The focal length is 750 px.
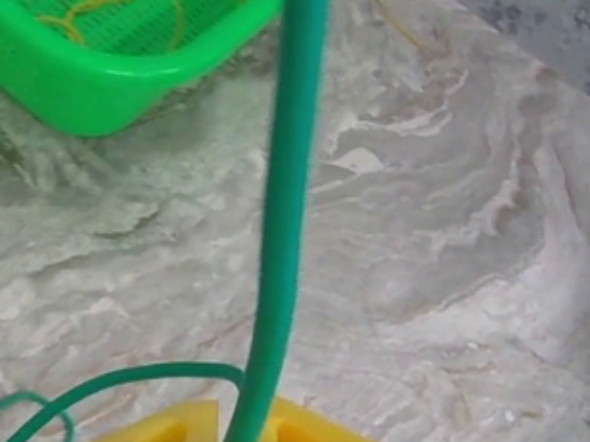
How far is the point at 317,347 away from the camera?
0.397m

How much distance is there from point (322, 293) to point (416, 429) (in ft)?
0.273

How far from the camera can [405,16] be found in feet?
1.937

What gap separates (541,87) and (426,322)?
0.879 feet

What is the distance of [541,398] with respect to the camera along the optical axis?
439 millimetres

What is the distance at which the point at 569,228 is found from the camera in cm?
52.7

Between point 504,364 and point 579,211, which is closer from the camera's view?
point 504,364

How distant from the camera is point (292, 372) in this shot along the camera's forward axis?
384mm

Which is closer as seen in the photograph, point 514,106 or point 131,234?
point 131,234

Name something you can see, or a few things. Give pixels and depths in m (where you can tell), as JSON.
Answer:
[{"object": "green cable", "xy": [295, 88]}, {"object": "worktop", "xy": [454, 280], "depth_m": 0.460}]

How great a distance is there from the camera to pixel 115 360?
1.143 ft

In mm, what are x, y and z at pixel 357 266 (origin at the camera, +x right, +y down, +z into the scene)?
(34, 25, 436)

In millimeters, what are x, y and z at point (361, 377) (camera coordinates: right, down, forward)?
(33, 80, 398)

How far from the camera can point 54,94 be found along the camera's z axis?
35.8 centimetres

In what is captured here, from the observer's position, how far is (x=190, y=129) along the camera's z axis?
44.1 centimetres

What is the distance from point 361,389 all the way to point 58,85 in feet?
0.704

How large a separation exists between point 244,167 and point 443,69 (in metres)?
0.208

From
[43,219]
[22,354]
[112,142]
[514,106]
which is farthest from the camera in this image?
[514,106]
